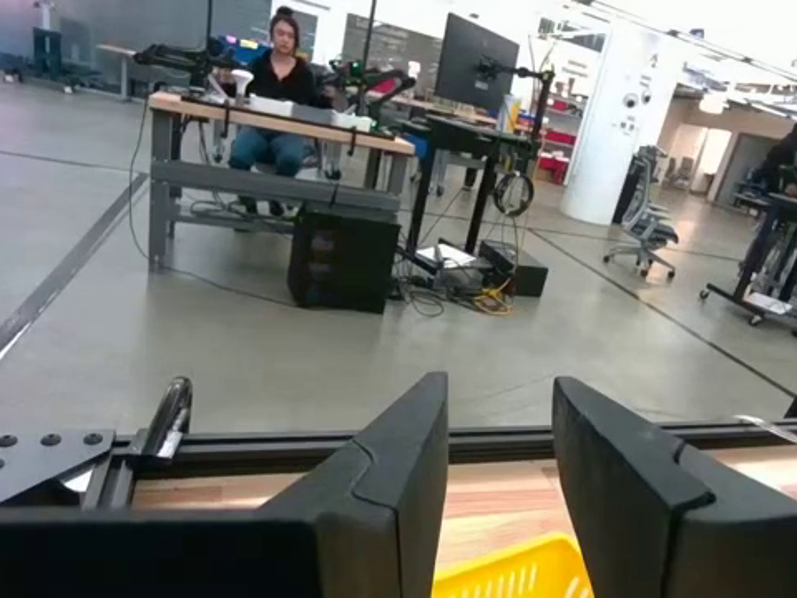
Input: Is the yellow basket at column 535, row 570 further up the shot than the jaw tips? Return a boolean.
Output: False
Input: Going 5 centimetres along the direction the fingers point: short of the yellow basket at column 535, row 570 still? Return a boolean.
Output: True
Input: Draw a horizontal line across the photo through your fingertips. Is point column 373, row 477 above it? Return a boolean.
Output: False
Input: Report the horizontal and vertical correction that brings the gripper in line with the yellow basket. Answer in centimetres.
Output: 3.0 right, 15.5 down
